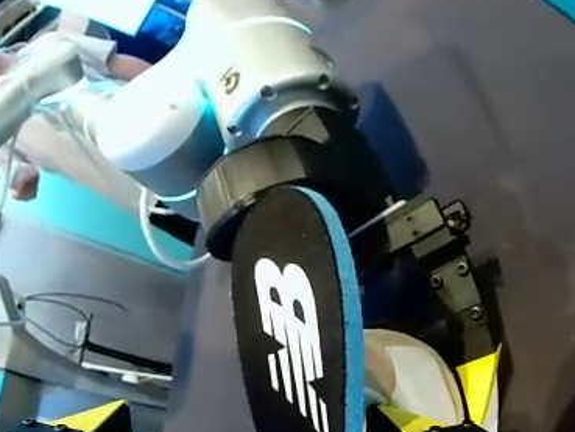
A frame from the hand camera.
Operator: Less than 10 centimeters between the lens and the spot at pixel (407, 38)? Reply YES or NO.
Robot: NO
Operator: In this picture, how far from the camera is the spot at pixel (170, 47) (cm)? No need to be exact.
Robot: 175 centimeters
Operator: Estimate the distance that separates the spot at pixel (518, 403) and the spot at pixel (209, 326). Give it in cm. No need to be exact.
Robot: 37 centimeters
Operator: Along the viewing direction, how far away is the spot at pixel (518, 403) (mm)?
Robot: 122 millimeters
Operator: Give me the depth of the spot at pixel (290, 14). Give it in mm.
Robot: 233 millimeters
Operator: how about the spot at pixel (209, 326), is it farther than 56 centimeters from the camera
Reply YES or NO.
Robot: NO
